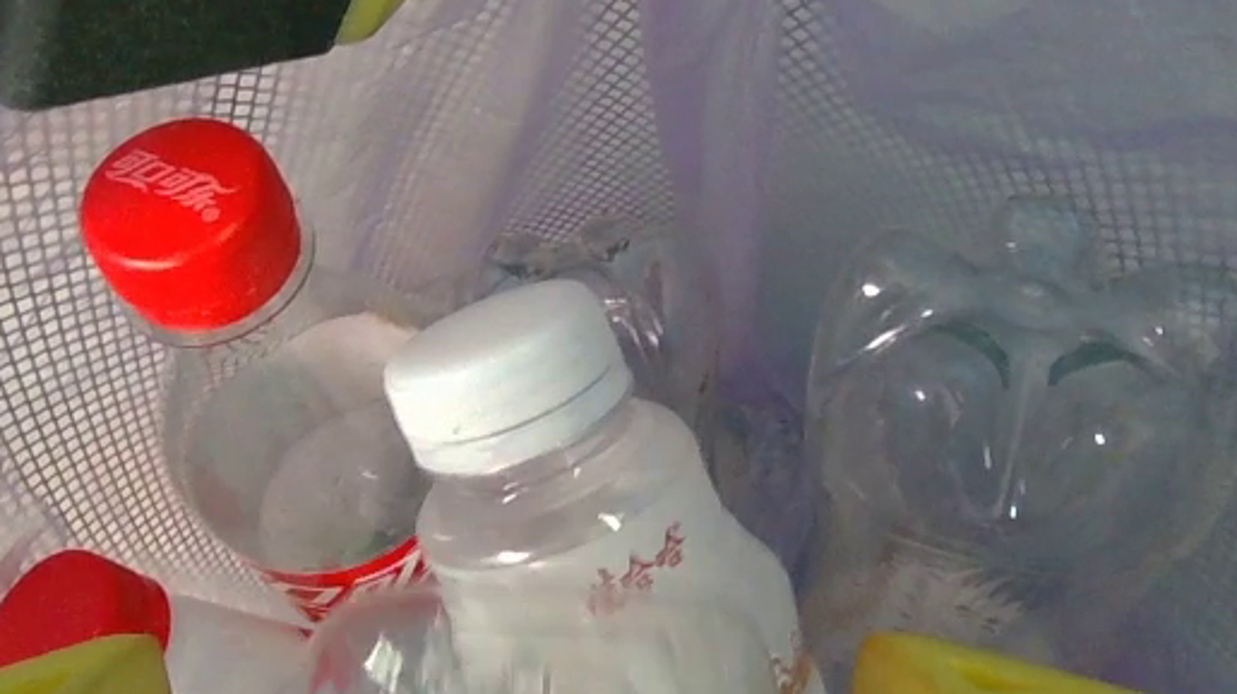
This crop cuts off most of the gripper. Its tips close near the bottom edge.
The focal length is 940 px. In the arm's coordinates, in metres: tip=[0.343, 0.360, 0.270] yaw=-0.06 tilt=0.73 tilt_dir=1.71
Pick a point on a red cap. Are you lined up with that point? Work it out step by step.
Red cap: pixel (188, 217)
Where the gripper would land if lowered vertically: (570, 643)
Error right in the picture ≈ -0.049 m
Error up in the picture ≈ 0.060 m
Picture right, in the arm's axes = (cos(yaw), sin(yaw)) = (cos(-0.06), sin(-0.06)) = (0.998, -0.060)
Picture up, in the arm's axes = (-sin(yaw), cos(yaw)) = (0.060, 0.998)
Move = error right × picture right + error up × picture up = -0.049 × (0.998, -0.060) + 0.060 × (0.060, 0.998) = (-0.045, 0.063) m
New position = tip + move = (0.343, 0.360) + (-0.045, 0.063) = (0.298, 0.423) m
Length of the move = √((-0.045)² + 0.063²) = 0.077 m
Lined up (within 0.02 m)? 0.077 ≥ 0.02, so no
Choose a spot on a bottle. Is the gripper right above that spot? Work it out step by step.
Bottle: pixel (572, 486)
Where the gripper would land if lowered vertically: (570, 643)
Error right in the picture ≈ 0.000 m
Error up in the picture ≈ 0.025 m
Picture right, in the arm's axes = (cos(yaw), sin(yaw)) = (cos(-0.06), sin(-0.06)) = (0.998, -0.060)
Picture up, in the arm's axes = (-sin(yaw), cos(yaw)) = (0.060, 0.998)
Move = error right × picture right + error up × picture up = 0.000 × (0.998, -0.060) + 0.025 × (0.060, 0.998) = (0.002, 0.025) m
New position = tip + move = (0.343, 0.360) + (0.002, 0.025) = (0.345, 0.385) m
Length of the move = √(0.002² + 0.025²) = 0.025 m
Lined up (within 0.02 m)? 0.025 ≥ 0.02, so no
